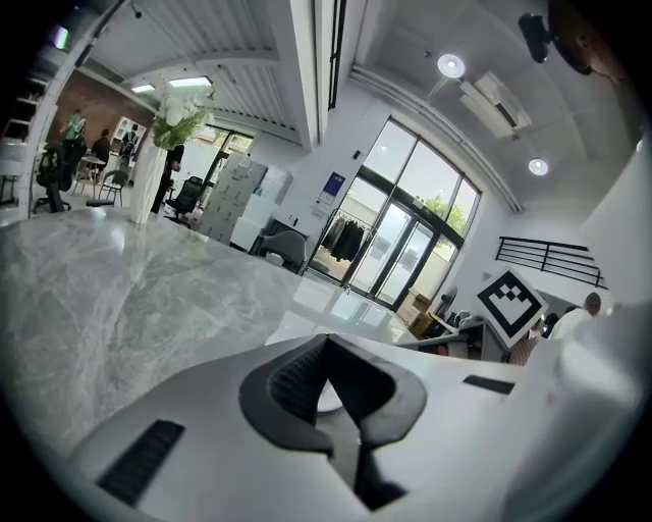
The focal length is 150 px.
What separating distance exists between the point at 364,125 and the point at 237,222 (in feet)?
11.424

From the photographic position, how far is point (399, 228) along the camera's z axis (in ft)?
11.722

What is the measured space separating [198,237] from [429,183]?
470.4cm

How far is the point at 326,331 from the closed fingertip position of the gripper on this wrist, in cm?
26.4

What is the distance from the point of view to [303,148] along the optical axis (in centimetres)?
287.8

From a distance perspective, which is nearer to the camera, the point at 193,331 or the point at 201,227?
the point at 193,331

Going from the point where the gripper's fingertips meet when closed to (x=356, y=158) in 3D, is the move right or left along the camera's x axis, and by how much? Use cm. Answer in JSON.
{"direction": "right", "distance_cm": 63.7}

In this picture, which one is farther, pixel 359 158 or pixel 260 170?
pixel 359 158

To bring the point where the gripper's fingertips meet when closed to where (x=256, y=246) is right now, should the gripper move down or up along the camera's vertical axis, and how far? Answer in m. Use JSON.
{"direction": "up", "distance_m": 0.200}

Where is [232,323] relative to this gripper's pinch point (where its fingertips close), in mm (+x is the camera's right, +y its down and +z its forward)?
(-164, 51, 115)

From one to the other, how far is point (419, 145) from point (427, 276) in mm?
3589

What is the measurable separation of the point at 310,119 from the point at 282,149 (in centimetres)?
118.4

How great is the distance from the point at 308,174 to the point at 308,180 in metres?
0.136

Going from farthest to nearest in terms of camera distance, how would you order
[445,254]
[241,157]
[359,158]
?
[445,254]
[359,158]
[241,157]

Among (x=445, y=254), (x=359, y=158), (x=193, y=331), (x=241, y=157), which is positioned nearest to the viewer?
(x=193, y=331)

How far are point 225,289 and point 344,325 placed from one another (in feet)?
1.045

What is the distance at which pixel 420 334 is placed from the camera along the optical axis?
3198 millimetres

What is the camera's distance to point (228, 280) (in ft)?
1.074

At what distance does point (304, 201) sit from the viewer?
3.090 metres

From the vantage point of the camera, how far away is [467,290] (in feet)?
10.936

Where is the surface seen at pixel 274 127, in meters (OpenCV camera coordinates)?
(-1.146, -2.953, 2.701)

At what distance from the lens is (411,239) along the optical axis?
3.634m

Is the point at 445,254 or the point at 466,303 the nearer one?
the point at 466,303

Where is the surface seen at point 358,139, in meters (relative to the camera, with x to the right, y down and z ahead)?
(0.708, -2.729, 2.894)

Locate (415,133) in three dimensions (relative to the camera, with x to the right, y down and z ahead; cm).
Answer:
(235.8, -340.9, 306.8)

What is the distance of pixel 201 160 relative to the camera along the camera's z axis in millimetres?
2992

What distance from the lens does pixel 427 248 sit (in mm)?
3684
